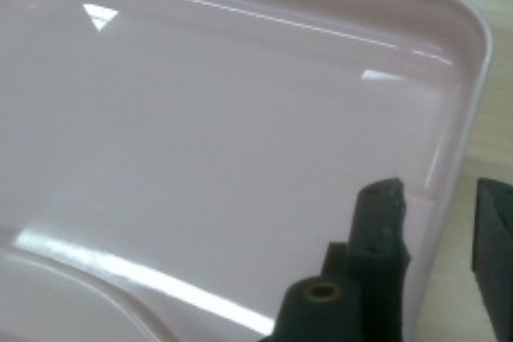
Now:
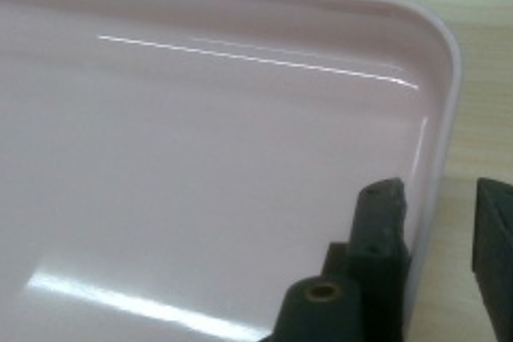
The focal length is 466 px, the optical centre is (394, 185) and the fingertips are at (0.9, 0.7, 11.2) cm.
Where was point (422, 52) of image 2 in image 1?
[460, 36]
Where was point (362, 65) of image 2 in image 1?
[405, 42]
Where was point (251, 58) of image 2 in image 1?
[307, 26]
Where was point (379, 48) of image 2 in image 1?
[423, 29]
